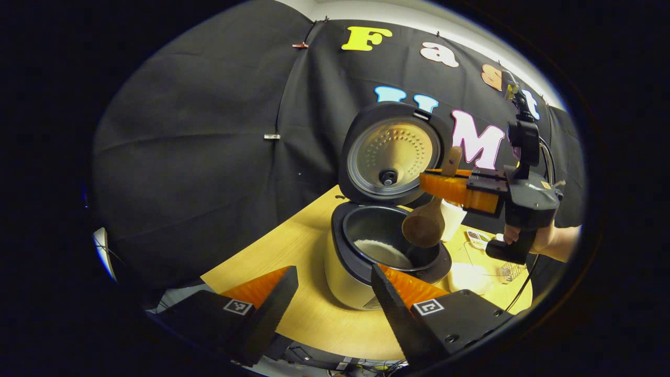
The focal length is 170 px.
<question>How much farther from the camera is point <227, 224> than the table at <292, 251>?
(1) 347 mm (2) 192 mm</question>
<answer>1</answer>
<question>whats closer to the camera point <266, 214> or point <359, 205>
(1) point <266, 214> (2) point <359, 205></question>
<answer>2</answer>
<question>Am I right that point <329, 241> is closer to the camera than point <368, 272>, or not?
(1) Yes (2) No</question>
<answer>2</answer>
<question>What depth would a depth sensor at the camera report for the raised lid at <392, 152>?
(1) 199 mm (2) 316 mm</question>
<answer>2</answer>
<question>Depth of point <422, 124> from the viewer?
(1) 256 mm (2) 144 mm (3) 455 mm</question>
<answer>1</answer>
<question>More than 470 mm between the camera and point <461, 124>?
(1) Yes (2) No</question>
<answer>1</answer>
